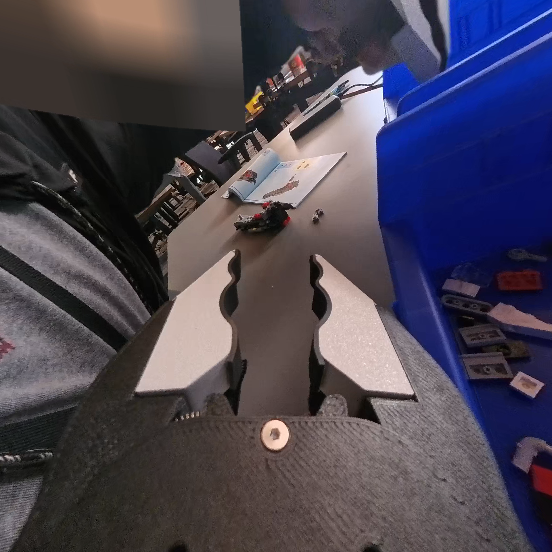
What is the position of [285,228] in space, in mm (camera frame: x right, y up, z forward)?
(13, 66, 326)

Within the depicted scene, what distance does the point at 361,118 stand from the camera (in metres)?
0.42

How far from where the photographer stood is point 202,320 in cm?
8.4

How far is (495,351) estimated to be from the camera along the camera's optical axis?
11.6cm

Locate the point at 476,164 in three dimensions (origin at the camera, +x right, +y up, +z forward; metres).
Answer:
(0.099, 0.055, 0.115)

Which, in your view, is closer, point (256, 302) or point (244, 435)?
point (244, 435)

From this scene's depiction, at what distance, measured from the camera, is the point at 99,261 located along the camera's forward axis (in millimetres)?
242

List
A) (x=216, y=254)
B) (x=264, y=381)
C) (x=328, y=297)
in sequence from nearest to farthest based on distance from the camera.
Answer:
(x=328, y=297) < (x=264, y=381) < (x=216, y=254)

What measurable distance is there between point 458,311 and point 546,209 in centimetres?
6.8

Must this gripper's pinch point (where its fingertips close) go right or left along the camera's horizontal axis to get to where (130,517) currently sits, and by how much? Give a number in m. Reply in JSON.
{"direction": "left", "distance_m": 0.023}

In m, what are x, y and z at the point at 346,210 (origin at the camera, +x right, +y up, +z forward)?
(0.083, 0.077, 0.272)

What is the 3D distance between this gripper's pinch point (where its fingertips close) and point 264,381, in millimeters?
107

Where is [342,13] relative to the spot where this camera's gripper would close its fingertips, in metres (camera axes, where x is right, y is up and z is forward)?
(0.059, 0.209, 0.045)

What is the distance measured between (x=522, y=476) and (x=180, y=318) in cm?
14.5

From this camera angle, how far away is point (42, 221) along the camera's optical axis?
0.21m

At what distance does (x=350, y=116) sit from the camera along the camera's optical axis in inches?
18.12

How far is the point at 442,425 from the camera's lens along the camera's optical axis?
0.06 meters

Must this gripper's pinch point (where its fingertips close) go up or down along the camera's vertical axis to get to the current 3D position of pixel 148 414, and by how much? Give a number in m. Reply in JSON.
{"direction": "down", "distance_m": 0.049}

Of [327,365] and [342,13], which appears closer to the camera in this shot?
[327,365]

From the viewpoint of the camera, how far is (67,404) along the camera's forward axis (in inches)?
5.98

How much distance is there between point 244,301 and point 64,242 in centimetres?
18.2

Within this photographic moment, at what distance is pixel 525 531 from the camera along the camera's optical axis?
8.3 centimetres

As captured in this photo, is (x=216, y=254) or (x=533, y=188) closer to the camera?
(x=533, y=188)

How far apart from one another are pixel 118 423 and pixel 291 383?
136 mm

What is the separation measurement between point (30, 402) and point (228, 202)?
50.0 cm

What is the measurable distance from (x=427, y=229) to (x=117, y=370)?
16.8cm

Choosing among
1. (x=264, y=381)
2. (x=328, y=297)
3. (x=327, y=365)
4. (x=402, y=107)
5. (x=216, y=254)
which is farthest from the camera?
(x=216, y=254)
